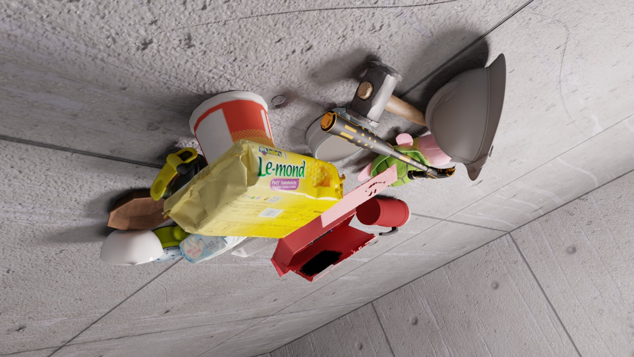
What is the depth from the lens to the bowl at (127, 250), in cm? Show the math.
Opposite edges: (99, 252), (163, 252)
Physical size across the line of sight ≈ 12.6 cm
Apparent size = 163 - 99 = 64 px
Focal length ≈ 450 px
Depth = focal length × physical size / apparent size = 450 × 12.6 / 64 = 88.6 cm
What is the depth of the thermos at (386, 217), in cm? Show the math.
Opposite edges: (356, 215), (410, 215)
Physical size across the line of sight ≈ 15.2 cm
Apparent size = 410 - 356 = 54 px
Depth = focal length × physical size / apparent size = 450 × 15.2 / 54 = 126.7 cm
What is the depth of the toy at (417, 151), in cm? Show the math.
Opposite edges: (357, 178), (437, 144)
Physical size across the line of sight ≈ 19.6 cm
Apparent size = √((437 - 357)² + (178 - 144)²) = 87 px
Depth = focal length × physical size / apparent size = 450 × 19.6 / 87 = 101.4 cm
